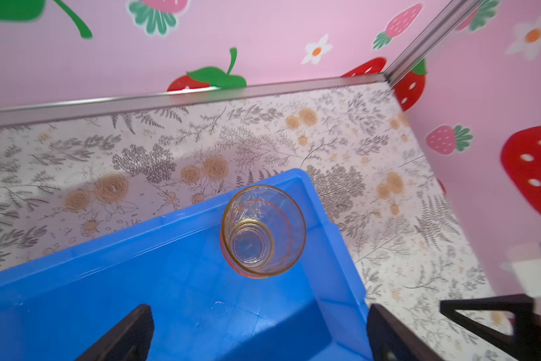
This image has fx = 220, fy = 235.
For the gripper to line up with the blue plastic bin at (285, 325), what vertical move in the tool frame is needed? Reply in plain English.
The blue plastic bin is 21.3 centimeters down.
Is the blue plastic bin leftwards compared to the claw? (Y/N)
N.
